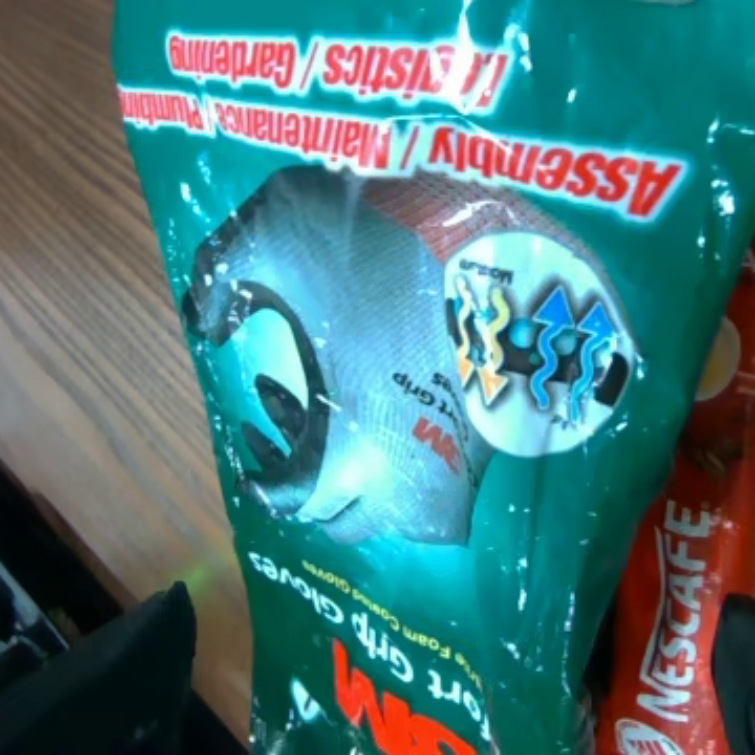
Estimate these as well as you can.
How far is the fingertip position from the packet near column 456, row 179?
6.1 cm.
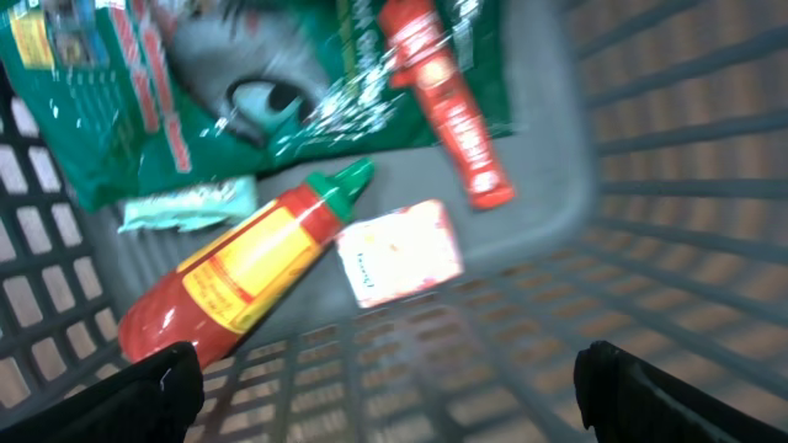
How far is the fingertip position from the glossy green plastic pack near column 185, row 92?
19.8 cm.
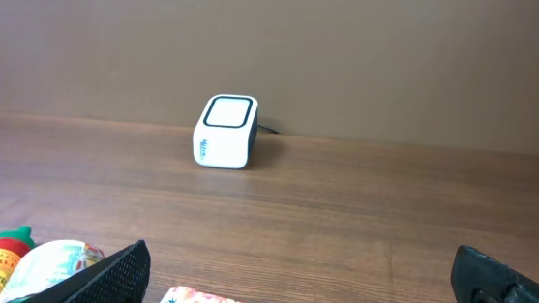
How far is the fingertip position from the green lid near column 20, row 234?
35.5 cm.
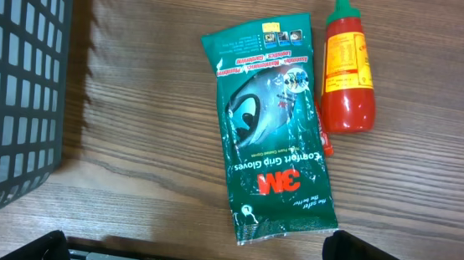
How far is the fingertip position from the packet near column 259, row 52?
29.9 cm.
